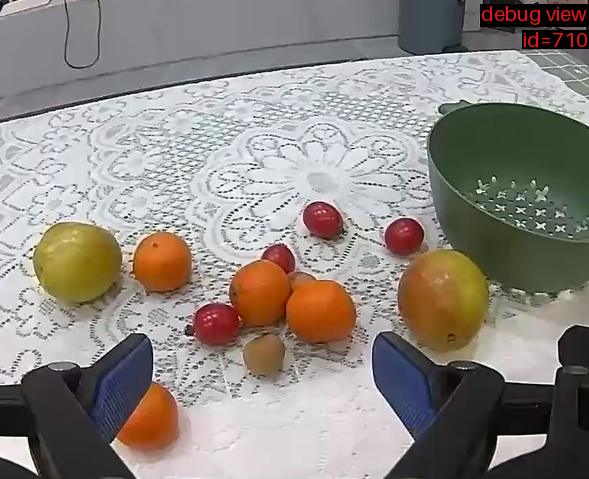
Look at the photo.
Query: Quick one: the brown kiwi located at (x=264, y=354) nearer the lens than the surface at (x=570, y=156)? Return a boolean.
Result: True
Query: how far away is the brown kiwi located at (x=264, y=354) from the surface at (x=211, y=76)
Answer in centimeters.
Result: 149.1cm.
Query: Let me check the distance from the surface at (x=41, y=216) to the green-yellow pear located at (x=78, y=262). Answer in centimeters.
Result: 15.5cm.
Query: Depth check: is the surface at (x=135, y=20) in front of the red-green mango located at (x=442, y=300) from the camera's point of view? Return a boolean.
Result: False
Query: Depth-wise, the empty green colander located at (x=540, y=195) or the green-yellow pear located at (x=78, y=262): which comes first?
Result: The green-yellow pear.
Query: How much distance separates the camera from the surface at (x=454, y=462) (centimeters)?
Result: 7.0cm.
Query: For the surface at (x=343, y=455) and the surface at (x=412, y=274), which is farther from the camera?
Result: The surface at (x=412, y=274).
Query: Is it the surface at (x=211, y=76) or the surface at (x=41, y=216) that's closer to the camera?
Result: The surface at (x=41, y=216).
